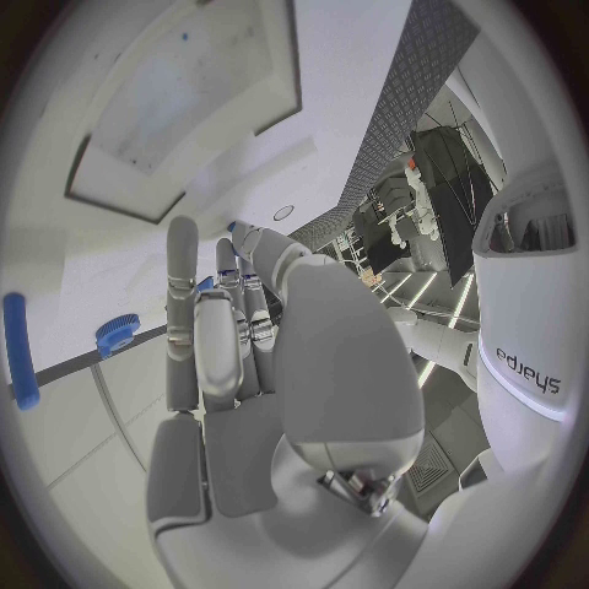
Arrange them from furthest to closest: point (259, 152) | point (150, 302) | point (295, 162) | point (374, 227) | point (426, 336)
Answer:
1. point (374, 227)
2. point (426, 336)
3. point (150, 302)
4. point (295, 162)
5. point (259, 152)

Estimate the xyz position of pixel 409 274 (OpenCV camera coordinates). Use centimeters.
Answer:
(256.8, -32.2, 300.1)

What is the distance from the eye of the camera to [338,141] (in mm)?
92

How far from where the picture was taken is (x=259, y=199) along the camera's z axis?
0.369 ft

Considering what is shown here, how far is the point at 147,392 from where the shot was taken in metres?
0.730

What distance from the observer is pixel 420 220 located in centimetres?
202.7

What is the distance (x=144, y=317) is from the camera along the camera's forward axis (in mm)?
189

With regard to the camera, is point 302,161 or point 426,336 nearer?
point 302,161

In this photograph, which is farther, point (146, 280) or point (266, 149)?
point (146, 280)

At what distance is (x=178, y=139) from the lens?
33 mm

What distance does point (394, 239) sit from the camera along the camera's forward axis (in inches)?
85.03

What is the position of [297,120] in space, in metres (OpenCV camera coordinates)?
(0.004, -0.065, 0.063)

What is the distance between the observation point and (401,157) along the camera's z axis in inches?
35.97

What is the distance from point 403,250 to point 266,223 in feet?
9.577

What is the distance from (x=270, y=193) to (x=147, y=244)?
0.291ft

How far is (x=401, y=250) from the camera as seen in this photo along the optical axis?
2338mm

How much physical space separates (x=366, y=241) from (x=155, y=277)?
2.906 m

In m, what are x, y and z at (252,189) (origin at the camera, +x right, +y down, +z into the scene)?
(-0.023, -0.053, 0.096)

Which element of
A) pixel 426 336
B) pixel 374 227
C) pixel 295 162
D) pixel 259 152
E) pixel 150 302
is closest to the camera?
pixel 259 152

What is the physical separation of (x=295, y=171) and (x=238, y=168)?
1.73 inches

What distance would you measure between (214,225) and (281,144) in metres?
0.066

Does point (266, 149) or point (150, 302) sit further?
point (150, 302)

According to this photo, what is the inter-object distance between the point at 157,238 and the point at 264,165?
75 millimetres
